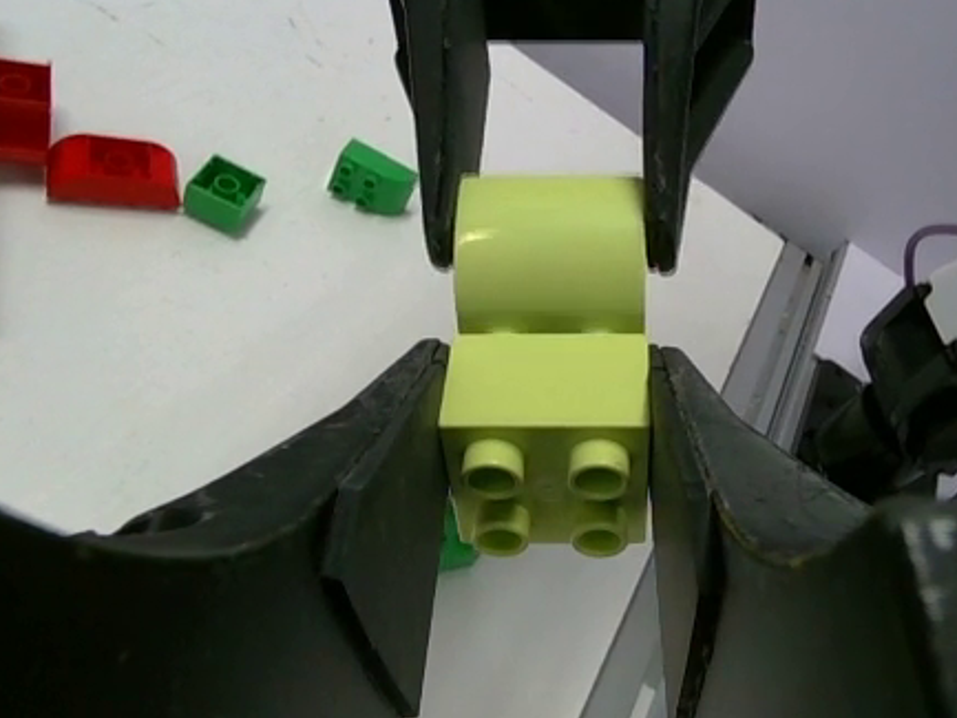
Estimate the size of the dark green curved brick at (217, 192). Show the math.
Real span ~ 4.0 cm
Opposite edges: (190, 179), (253, 210)
Span in pixels = sqrt((253 - 190)**2 + (210 - 179)**2) = 70 px
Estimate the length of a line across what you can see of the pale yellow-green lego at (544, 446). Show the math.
Real span ~ 3.6 cm
Opposite edges: (544, 334), (544, 542)
Span in pixels = 542 - 334 = 208 px
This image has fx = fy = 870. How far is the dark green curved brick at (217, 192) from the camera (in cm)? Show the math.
Depth = focal length * real span / span in pixels = 870 * 4.0 / 70 = 49.7 cm
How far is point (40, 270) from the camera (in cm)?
41.2
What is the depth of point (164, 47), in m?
0.557
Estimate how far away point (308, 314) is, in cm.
46.9
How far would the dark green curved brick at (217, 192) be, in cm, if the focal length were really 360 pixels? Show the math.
Depth = focal length * real span / span in pixels = 360 * 4.0 / 70 = 20.6 cm
